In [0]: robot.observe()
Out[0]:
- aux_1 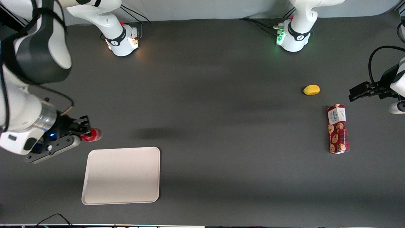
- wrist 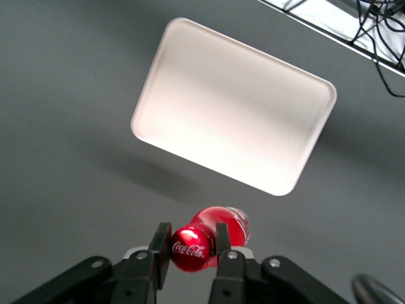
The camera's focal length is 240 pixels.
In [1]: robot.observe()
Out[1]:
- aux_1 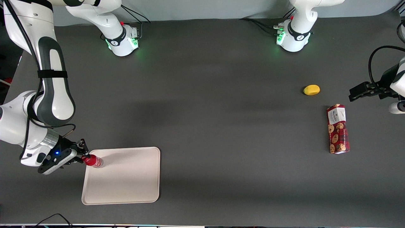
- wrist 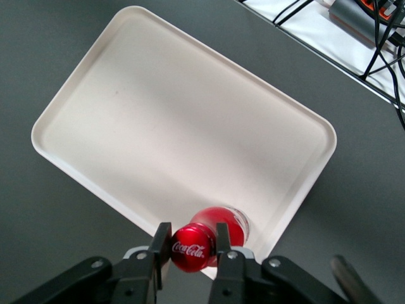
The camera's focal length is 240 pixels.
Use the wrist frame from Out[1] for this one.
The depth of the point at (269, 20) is 375 millimeters.
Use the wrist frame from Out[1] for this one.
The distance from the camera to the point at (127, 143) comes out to 355 millimeters.
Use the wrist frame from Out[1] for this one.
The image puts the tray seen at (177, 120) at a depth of 357 millimeters.
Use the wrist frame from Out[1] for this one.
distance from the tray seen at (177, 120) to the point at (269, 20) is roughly 212 millimeters
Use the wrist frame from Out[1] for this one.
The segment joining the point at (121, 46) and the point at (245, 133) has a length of 232 millimeters.
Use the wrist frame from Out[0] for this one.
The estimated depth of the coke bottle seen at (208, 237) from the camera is 141 millimeters.
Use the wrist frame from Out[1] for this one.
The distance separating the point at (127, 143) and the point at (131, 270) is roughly 276 millimeters.
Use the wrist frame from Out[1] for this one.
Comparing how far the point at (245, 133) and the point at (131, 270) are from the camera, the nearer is the point at (131, 270).
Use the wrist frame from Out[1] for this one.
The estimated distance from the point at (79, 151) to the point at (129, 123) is 84 millimeters.
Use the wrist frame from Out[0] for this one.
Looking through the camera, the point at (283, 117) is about 525 millimeters away.
